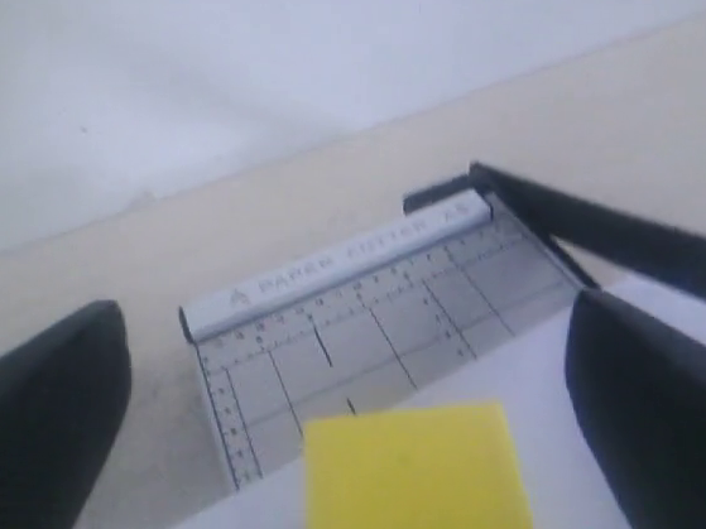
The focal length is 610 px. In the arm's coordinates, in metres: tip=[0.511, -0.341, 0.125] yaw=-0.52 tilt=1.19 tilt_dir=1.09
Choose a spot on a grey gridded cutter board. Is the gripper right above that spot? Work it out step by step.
Grey gridded cutter board: at (346, 330)
Where the gripper would land: (358, 491)
Error right in the picture: about -0.006 m
Error up in the picture: about 0.096 m
Picture right, in the arm's axes = (cos(yaw), sin(yaw)) = (cos(-0.52), sin(-0.52)) = (0.868, -0.497)
Picture up, in the arm's axes = (-sin(yaw), cos(yaw)) = (0.497, 0.868)
Move = error right * picture right + error up * picture up = -0.006 * (0.868, -0.497) + 0.096 * (0.497, 0.868) = (0.043, 0.086) m
New position = tip + move = (0.511, -0.341) + (0.043, 0.086) = (0.554, -0.255) m
Distance to move = sqrt(0.043^2 + 0.086^2) = 0.096 m
Lined up (within 0.02 m)? 0.096 >= 0.02, so no
